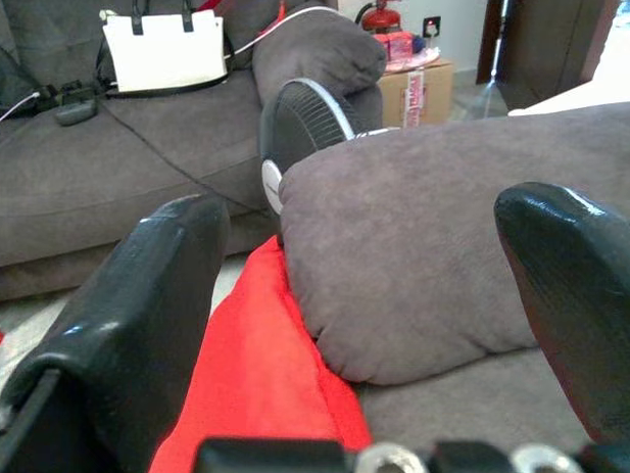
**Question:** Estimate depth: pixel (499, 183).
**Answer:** 40.3 cm or so.

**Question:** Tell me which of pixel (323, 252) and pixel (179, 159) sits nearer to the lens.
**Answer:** Pixel (323, 252) is closest.

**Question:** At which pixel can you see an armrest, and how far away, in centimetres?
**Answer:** (414, 253), 37.7 cm

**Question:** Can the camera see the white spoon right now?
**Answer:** no

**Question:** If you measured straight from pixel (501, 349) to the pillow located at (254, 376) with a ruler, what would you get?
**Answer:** Roughly 23.1 cm.

